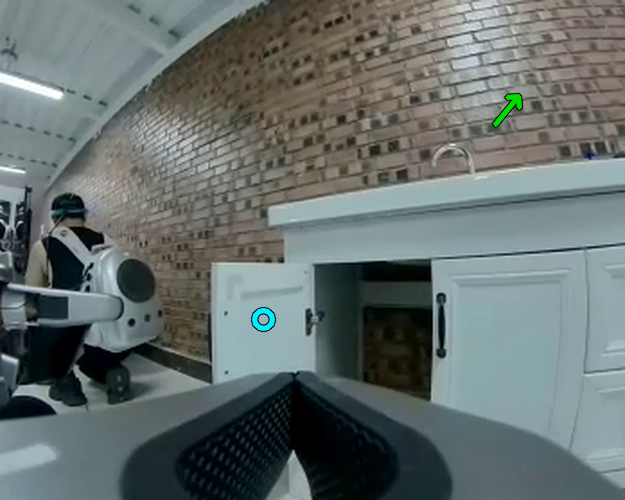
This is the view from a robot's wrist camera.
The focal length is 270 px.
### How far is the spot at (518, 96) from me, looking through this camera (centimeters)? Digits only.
75.8

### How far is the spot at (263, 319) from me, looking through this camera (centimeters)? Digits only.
48.3

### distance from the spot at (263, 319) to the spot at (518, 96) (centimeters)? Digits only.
109.1

